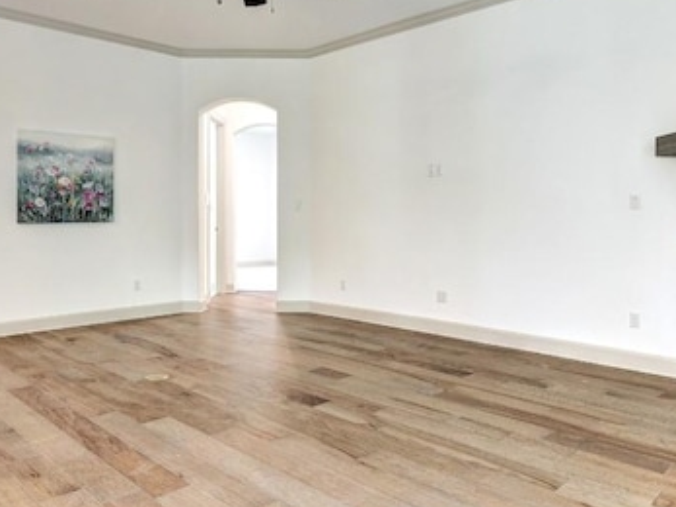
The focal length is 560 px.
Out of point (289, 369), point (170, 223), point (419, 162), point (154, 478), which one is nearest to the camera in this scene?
point (154, 478)

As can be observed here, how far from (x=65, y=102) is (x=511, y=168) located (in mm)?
4513

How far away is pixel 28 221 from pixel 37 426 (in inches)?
125

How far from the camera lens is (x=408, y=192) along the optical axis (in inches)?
219

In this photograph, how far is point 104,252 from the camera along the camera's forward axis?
20.4ft

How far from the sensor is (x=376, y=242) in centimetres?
591

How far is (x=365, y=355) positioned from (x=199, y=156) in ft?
11.6

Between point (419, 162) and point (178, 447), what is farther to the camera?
point (419, 162)

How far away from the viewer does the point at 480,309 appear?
16.3 feet

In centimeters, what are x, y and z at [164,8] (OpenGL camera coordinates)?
(-161, 230, -527)

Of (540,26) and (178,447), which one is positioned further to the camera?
(540,26)

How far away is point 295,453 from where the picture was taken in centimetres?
271

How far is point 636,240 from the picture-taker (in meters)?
3.93

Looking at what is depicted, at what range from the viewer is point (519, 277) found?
4663 mm

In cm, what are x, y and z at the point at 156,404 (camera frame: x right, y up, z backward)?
(-107, -90, -347)

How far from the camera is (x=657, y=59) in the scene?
149 inches

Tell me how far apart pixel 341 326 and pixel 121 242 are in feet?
8.62

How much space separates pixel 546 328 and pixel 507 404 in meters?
1.41

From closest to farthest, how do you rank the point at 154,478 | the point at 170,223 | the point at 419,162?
the point at 154,478 → the point at 419,162 → the point at 170,223

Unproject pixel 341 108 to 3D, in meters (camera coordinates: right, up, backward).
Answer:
(0.06, 1.63, -6.19)

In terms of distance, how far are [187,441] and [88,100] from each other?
445 cm

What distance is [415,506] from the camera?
219 centimetres
